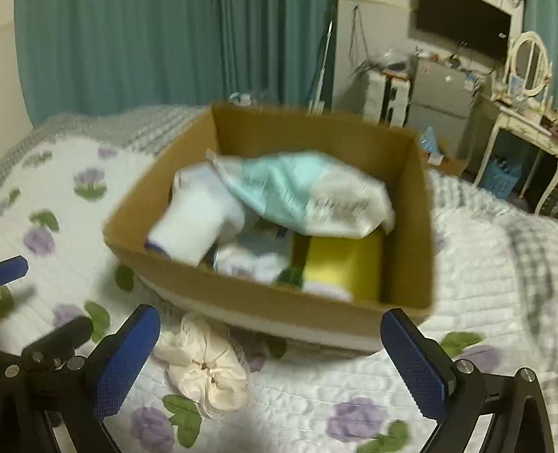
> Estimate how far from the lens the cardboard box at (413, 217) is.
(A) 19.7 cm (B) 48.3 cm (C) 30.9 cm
A
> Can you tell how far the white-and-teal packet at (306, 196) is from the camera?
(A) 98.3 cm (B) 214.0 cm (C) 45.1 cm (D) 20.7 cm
D
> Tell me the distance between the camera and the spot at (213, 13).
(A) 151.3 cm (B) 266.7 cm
A
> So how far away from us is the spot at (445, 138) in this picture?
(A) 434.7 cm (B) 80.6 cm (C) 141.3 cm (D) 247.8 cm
C
